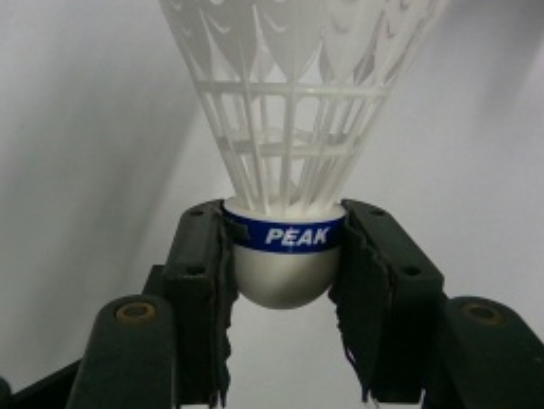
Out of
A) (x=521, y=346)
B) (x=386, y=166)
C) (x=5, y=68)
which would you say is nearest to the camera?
(x=521, y=346)

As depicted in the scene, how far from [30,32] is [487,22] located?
20.6 cm

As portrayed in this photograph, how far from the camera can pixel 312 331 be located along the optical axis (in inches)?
8.16

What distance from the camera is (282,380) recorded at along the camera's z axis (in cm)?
20.4

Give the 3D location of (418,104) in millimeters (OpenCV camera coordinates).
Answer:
(67, -46, 220)

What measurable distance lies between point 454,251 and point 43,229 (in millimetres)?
185

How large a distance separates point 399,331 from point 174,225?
13.7cm

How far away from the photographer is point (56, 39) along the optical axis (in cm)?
18.6

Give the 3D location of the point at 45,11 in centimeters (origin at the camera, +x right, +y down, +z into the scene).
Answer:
(-9.3, -7.9, 18.5)

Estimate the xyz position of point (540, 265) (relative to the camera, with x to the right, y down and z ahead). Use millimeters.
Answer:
(131, 30, 232)

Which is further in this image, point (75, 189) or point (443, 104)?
point (443, 104)

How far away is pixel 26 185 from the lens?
0.18 meters

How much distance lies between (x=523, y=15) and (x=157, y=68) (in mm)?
176

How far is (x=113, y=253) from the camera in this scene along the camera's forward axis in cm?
18.9

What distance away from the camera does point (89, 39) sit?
0.620 feet

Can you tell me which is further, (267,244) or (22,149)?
(22,149)

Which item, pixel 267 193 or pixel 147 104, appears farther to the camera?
pixel 147 104

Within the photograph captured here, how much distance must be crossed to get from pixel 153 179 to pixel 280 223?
12.6 centimetres

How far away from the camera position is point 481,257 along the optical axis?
0.23 metres

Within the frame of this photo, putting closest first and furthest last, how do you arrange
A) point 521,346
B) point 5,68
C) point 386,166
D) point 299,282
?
point 521,346
point 299,282
point 5,68
point 386,166

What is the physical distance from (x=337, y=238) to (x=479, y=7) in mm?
193

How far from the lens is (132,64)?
7.58 inches

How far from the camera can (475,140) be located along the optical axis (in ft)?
0.74
